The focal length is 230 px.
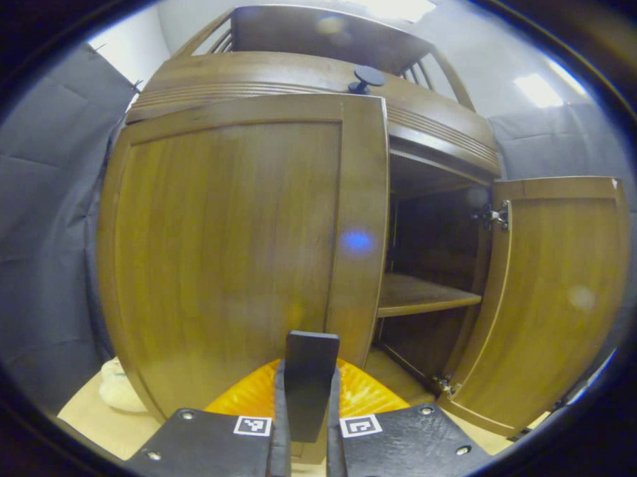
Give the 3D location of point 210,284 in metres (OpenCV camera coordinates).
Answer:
(-0.084, 0.041, 0.159)

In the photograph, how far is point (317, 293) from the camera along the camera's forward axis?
0.506 feet

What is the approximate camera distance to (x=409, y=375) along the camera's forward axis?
1.497ft

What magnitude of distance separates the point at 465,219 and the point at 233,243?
43.1cm

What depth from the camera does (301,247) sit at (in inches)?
6.11

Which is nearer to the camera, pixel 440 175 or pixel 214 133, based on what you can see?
pixel 214 133

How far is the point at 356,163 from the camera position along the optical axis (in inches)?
5.89

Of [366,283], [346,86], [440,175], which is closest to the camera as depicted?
[366,283]

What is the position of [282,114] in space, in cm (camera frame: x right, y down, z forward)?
(-2.5, -10.9, 15.1)

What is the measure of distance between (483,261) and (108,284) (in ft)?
1.829

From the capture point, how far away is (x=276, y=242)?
156 millimetres

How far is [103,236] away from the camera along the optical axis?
161 mm

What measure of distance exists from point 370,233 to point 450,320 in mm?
397

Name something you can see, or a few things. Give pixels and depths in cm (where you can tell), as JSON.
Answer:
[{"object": "inner shelf", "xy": [423, 296], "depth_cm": 33.5}, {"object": "round black knob", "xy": [369, 77]}]

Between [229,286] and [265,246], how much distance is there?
0.148 feet

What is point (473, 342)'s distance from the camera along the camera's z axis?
0.312m

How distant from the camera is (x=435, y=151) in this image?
0.908 ft

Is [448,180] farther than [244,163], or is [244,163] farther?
[448,180]
